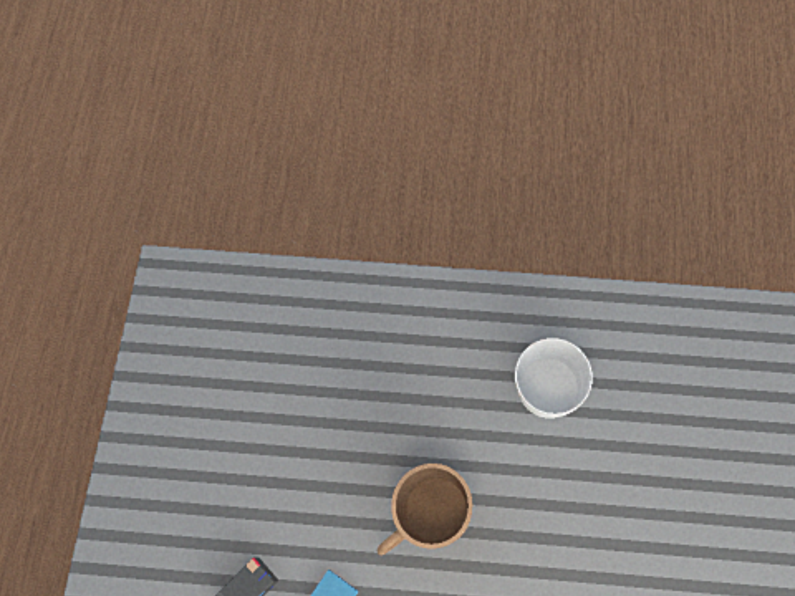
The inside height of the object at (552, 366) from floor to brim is 78 millimeters.
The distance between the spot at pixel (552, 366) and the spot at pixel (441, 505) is 224 millimeters.
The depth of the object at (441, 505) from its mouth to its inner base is 112 millimeters.
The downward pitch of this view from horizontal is 73 degrees.
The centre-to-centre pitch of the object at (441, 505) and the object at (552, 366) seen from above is 208 millimeters.
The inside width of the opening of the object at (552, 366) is 89 millimeters.
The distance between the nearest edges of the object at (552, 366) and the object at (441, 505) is 116 millimeters.
